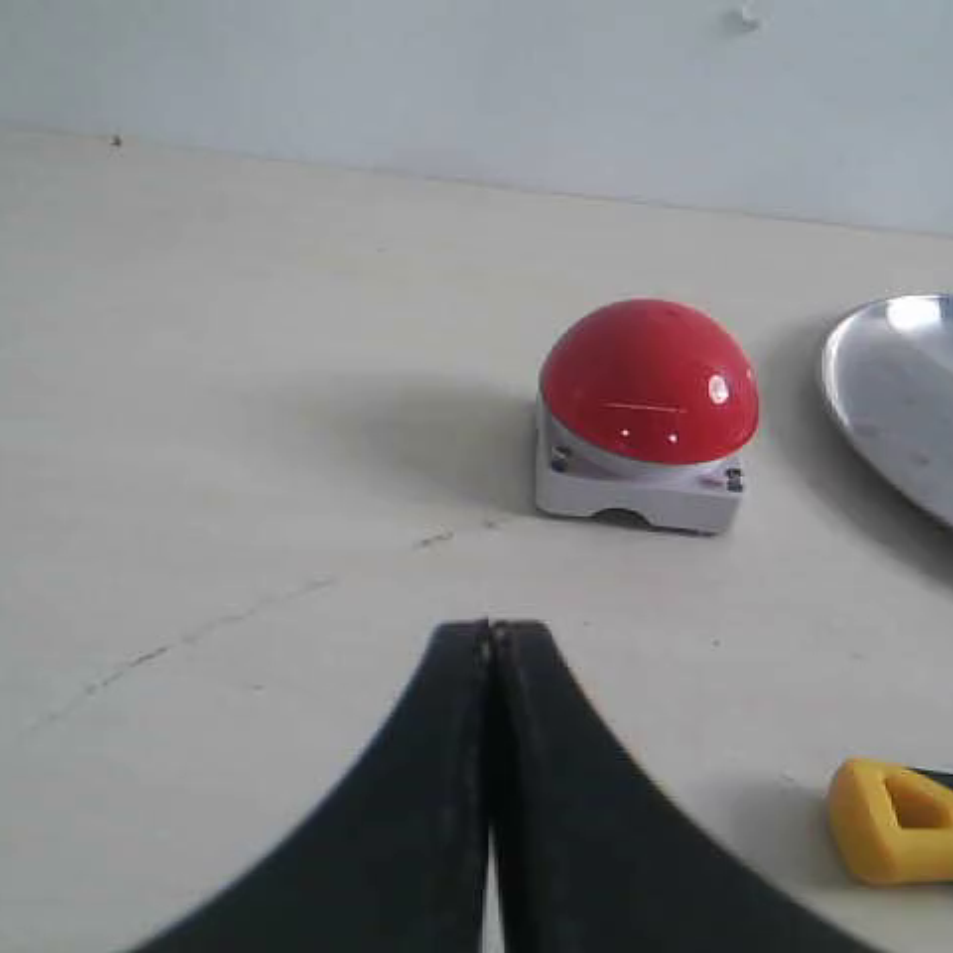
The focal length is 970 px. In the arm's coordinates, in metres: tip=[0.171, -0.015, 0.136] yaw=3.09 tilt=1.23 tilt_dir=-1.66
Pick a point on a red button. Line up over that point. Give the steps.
Red button: at (648, 384)
Spot straight below the gripper: below the picture
Gap right in the picture ≈ 0.076 m
Gap up in the picture ≈ 0.232 m
Picture right, in the arm's axes = (cos(yaw), sin(yaw)) = (cos(3.09), sin(3.09)) = (-0.999, 0.052)
Picture up, in the arm's axes = (-sin(yaw), cos(yaw)) = (-0.052, -0.999)
Move = gap right × picture right + gap up × picture up = 0.076 × (-0.999, 0.052) + 0.232 × (-0.052, -0.999) = (-0.088, -0.228) m
Target = tip + move = (0.171, -0.015) + (-0.088, -0.228) = (0.083, -0.243) m
Length of the move = √((-0.088)² + (-0.228)²) = 0.244 m
Lined up before moving (within 0.02 m)? 0.244 ≥ 0.02, so no
